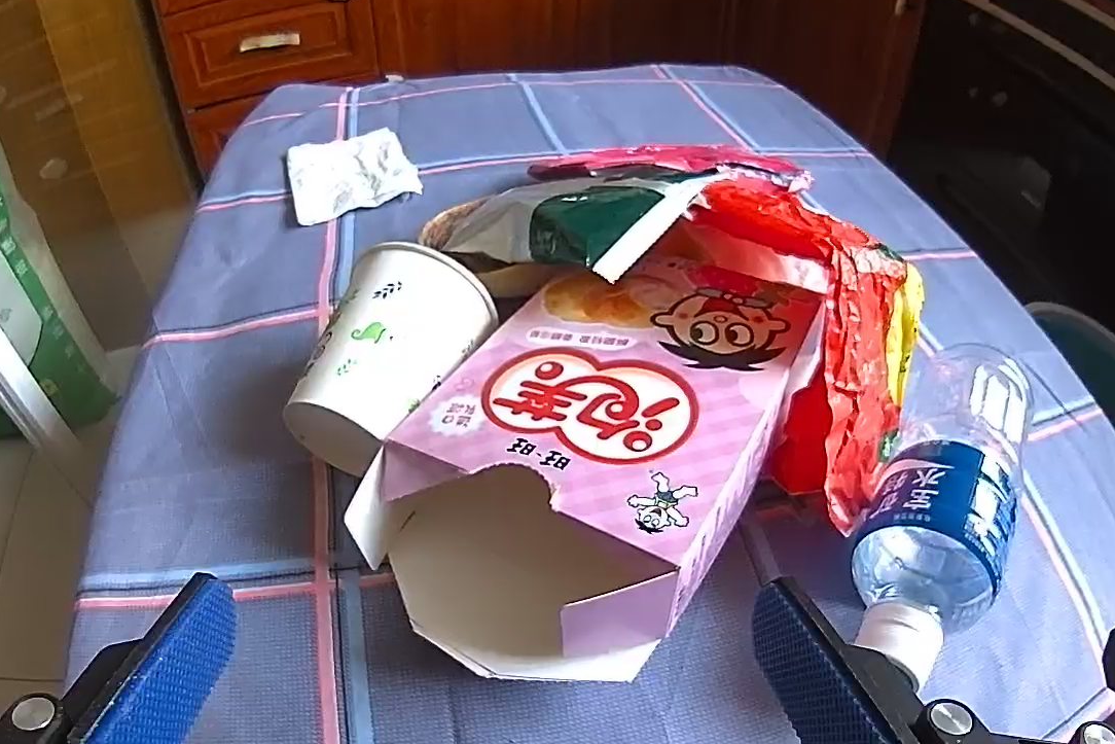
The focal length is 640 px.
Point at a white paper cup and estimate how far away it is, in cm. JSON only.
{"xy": [385, 348], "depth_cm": 24.0}
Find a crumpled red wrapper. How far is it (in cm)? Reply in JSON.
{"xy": [837, 296], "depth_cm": 20.0}
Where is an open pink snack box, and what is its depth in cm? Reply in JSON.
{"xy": [590, 440], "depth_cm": 20.1}
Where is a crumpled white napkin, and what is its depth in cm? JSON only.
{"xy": [354, 178], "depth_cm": 43.3}
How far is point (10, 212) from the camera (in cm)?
70.7
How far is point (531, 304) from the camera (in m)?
0.268
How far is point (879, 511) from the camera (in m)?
0.200
